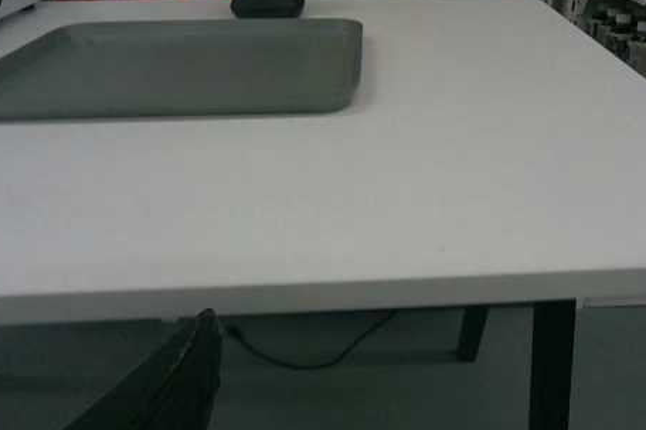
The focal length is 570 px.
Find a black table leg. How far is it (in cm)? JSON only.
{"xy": [548, 410], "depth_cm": 58.0}
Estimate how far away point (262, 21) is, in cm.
68.0
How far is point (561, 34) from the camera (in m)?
0.700
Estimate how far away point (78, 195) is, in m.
0.362
